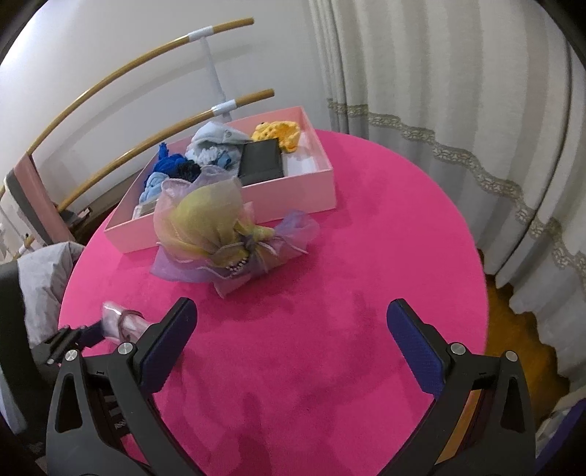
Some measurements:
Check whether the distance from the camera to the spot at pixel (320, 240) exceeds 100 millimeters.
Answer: Yes.
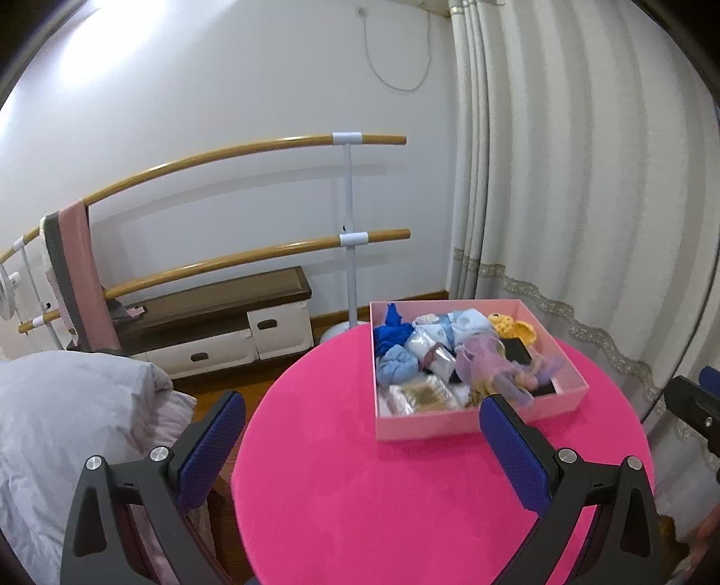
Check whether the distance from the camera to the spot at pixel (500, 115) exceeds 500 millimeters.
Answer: Yes.
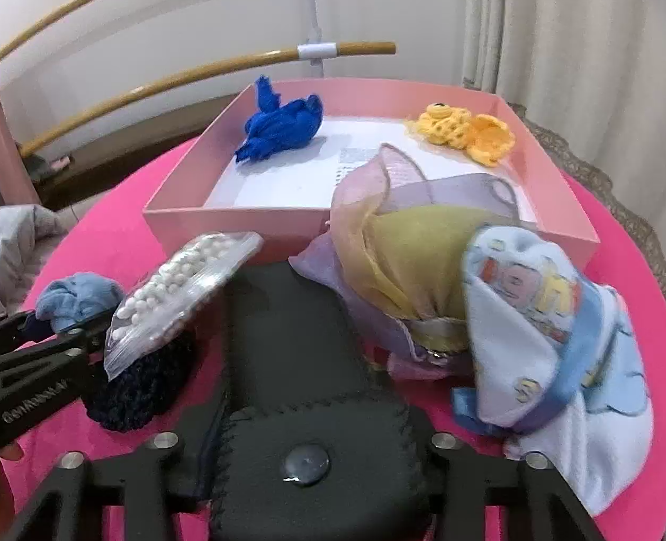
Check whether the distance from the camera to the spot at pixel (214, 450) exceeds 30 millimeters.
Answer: Yes.
